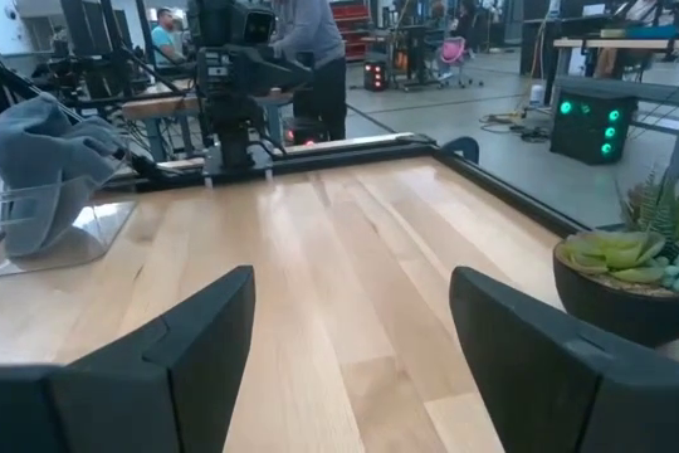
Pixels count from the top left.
remaining end effector advance to the succulent @ (599, 252) (centimeters)? Round it. Leave out the unit. 17
In this picture, the succulent @ (599, 252) is left of the gripper or right? right
